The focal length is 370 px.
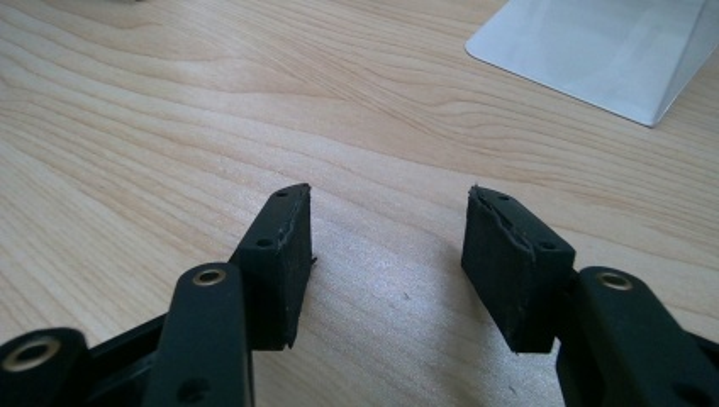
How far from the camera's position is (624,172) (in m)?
0.13

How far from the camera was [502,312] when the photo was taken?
77 millimetres

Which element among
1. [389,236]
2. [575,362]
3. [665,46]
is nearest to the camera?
[575,362]

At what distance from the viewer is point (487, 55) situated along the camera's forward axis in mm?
168

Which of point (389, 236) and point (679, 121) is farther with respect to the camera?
point (679, 121)

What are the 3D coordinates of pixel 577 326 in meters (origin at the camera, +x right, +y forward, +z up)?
(0.038, 0.064, -0.022)

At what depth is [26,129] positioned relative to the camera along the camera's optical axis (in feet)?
0.45

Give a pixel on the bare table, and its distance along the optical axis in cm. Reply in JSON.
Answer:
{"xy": [170, 128], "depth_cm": 13.9}

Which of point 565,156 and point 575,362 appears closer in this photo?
point 575,362

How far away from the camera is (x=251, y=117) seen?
0.468ft

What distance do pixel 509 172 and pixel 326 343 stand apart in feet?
0.28

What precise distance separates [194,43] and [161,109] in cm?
4.6

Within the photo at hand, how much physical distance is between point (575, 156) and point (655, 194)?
27mm

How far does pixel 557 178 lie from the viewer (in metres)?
0.13

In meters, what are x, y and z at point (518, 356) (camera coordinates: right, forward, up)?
(0.041, 0.094, -0.039)

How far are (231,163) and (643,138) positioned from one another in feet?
0.50

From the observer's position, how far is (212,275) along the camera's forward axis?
67mm

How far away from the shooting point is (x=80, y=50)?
0.547ft
